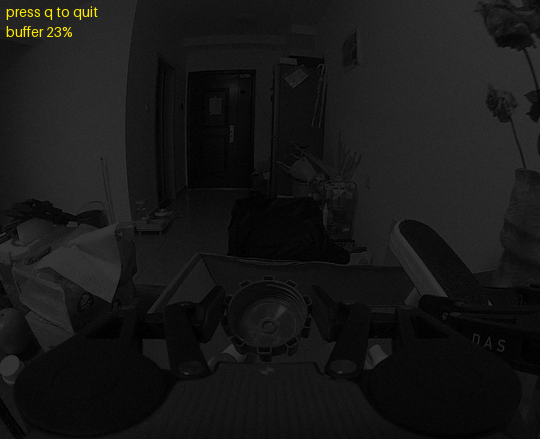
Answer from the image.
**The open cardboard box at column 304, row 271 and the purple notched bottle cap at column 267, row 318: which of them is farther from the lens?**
the open cardboard box

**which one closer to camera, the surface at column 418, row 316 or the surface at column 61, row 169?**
the surface at column 418, row 316

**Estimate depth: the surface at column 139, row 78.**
2.2 m

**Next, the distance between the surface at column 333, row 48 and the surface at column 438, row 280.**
2.7 m

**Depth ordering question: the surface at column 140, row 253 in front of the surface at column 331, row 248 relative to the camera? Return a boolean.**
false

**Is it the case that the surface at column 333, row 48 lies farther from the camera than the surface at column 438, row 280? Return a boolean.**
true

